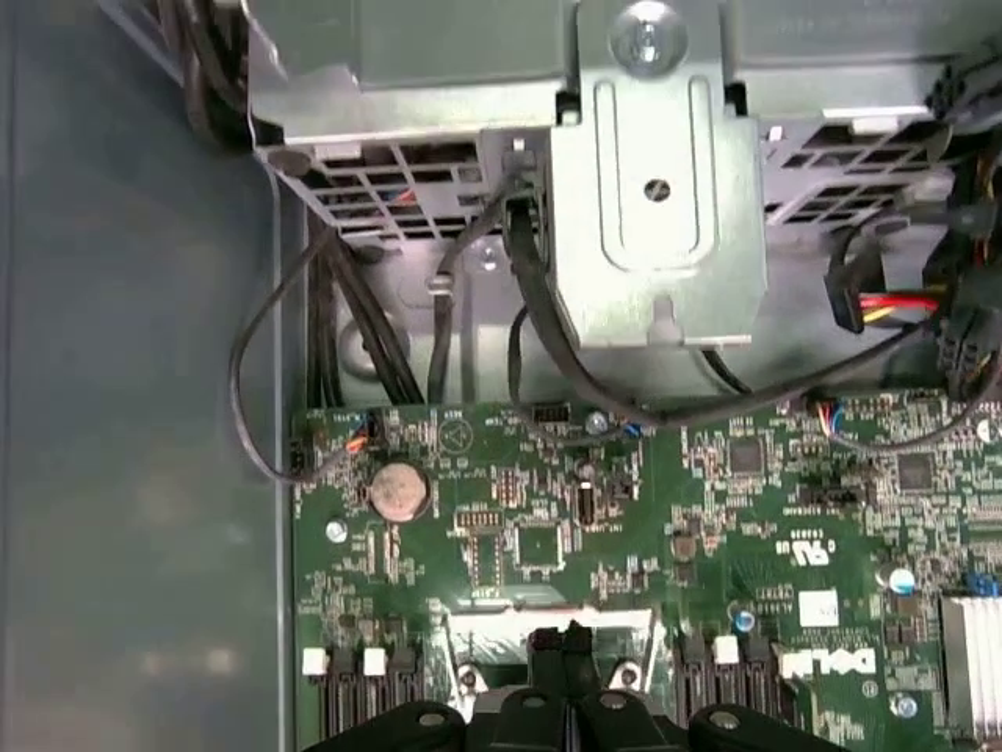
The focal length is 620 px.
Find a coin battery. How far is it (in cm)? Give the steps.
Location: (400, 492)
Endpoints: (378, 513), (422, 468)
Span in the image = √((422 - 378)² + (513 - 468)²) = 63 px
Real span ≈ 2.2 cm
Depth = focal length · real span / span in the image = 620 · 2.2 / 63 = 21.7 cm
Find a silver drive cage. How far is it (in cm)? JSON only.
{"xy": [658, 204], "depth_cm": 14.2}
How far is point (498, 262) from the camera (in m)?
0.24
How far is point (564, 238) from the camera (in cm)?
14.3
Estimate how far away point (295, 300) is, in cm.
23.5
